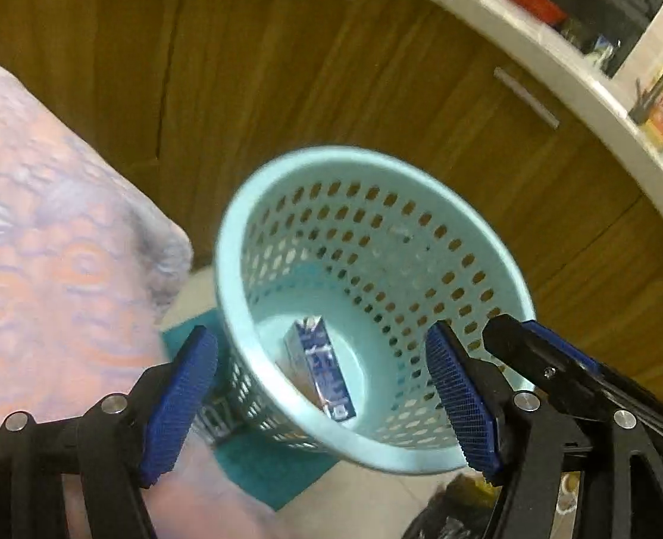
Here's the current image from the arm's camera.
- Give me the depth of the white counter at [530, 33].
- It's about 43.8 centimeters away.
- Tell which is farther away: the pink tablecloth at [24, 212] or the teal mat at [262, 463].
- Probably the teal mat.
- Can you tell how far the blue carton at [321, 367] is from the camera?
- That's 37.5 centimeters.
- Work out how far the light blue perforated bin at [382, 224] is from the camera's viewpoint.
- 37.7 centimeters.
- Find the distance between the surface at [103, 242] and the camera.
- Approximately 12.8 centimeters.
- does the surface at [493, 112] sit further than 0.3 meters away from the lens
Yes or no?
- Yes
